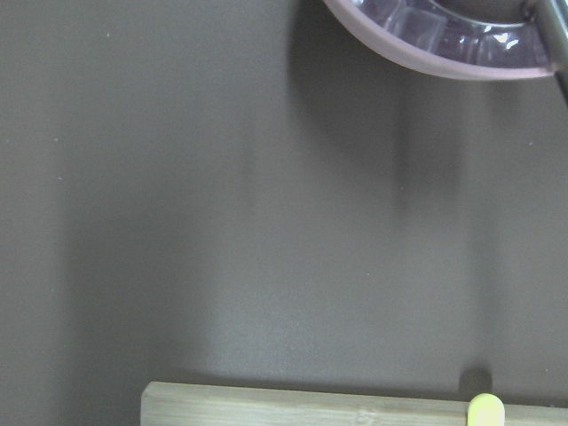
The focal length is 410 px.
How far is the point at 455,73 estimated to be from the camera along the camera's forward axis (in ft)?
0.57

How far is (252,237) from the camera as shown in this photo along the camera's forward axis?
0.27 m

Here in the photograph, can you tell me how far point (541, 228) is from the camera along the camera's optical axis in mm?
266

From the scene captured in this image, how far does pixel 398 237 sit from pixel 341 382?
105mm

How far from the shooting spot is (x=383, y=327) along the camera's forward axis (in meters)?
0.27

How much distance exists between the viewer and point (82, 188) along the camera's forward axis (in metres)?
0.27

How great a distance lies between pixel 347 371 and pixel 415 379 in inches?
1.81

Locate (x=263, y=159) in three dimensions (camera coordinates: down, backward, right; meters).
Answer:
(-0.034, -0.267, -0.014)

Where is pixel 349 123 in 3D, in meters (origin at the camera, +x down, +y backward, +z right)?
(-0.057, -0.264, 0.041)

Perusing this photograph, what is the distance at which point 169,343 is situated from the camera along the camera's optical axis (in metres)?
0.28

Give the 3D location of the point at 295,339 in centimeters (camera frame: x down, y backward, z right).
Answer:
(8.6, -27.5, 0.7)

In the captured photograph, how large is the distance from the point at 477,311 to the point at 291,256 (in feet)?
0.42

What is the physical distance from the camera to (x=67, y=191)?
270 mm

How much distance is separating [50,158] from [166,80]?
0.303ft

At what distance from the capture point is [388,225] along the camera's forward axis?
268mm

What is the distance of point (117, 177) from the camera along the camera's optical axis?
26.9 centimetres

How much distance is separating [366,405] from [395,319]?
0.06m

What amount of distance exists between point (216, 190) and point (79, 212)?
9.3 centimetres
